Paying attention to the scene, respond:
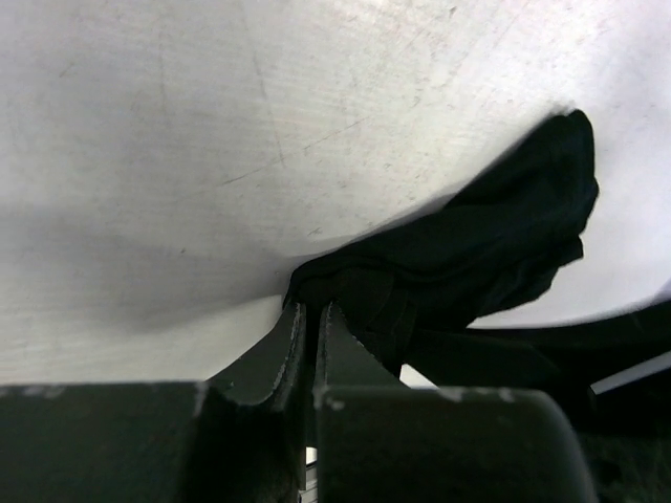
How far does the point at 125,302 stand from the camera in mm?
125

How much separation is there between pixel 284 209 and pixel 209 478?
0.341ft

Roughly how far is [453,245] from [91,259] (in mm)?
137

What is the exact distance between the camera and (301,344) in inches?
3.91

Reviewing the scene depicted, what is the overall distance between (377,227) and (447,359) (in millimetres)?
77

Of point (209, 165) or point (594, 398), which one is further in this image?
point (594, 398)

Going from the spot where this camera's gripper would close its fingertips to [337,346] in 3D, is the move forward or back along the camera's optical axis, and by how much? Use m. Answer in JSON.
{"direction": "back", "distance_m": 0.054}

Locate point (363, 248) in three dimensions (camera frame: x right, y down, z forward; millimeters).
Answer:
(12, -3, 165)

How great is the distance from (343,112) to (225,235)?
52mm

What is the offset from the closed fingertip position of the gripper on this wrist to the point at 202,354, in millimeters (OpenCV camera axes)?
(-45, 21, 8)

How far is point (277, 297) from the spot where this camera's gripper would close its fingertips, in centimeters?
1.9

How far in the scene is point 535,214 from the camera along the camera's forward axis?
0.636 feet

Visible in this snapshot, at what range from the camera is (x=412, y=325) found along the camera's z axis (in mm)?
186

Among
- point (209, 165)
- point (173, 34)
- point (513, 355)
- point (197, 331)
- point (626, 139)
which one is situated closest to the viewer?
point (173, 34)

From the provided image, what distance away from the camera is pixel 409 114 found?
13.6 centimetres

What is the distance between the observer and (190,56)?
0.092m

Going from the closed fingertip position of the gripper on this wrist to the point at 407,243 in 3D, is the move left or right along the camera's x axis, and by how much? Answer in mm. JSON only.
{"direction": "right", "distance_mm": 36}

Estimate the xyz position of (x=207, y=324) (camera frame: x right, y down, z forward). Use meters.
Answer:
(-0.045, 0.025, 0.148)

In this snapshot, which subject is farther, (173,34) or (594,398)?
(594,398)

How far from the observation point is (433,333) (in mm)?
193

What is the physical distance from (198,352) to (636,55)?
22.7cm

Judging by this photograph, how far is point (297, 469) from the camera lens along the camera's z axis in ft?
0.245

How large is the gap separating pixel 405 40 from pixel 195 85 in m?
0.061

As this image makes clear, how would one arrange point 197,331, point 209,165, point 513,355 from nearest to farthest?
point 209,165, point 197,331, point 513,355

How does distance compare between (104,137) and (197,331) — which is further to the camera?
(197,331)

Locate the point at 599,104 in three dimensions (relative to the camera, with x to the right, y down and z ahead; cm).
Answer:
(12.5, -7.1, 19.1)

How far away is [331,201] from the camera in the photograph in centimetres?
14.3
